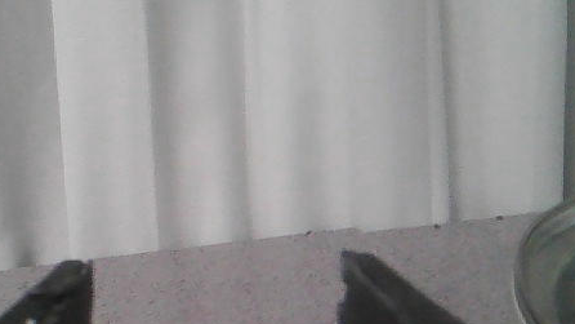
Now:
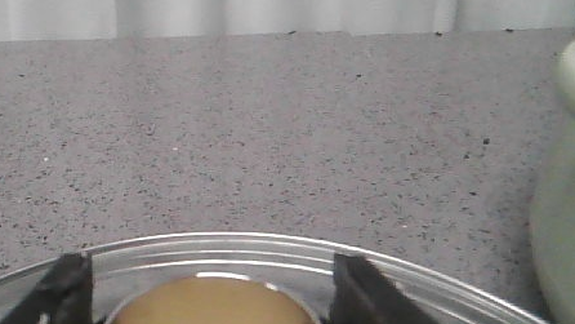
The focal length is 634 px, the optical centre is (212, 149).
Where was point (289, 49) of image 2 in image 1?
[307, 252]
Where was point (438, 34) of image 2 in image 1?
[437, 226]
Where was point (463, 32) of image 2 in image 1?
[458, 223]
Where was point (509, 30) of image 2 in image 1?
[499, 217]
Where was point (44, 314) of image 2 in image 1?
on the gripper
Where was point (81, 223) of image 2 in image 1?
out of view
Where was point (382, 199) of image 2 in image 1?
out of view
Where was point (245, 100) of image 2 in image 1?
[272, 313]
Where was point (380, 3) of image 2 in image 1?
[382, 203]
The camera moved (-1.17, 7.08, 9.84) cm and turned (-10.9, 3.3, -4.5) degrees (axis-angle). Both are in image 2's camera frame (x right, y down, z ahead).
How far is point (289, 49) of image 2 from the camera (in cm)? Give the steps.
In image 1: (307, 252)
Lens distortion: small
With the camera's turn undone = (307, 252) rotated by (10.9, -3.3, 4.5) degrees = (265, 136)
Parallax in y = 136 - 49 = 87 px
Pixels from centre = 136 - 149 = -13 px
Depth = (focal length * move down - pixels from centre * move ahead) / parallax = (634 * 7.08 - (-13) * 9.84) / 87 = (4488.72 - (-127.92)) / 87 = 4616.64 / 87 = 53.1 cm
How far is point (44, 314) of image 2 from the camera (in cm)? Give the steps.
In image 1: it moves with the camera, so can't triangulate
Estimated depth: about 8.4 cm
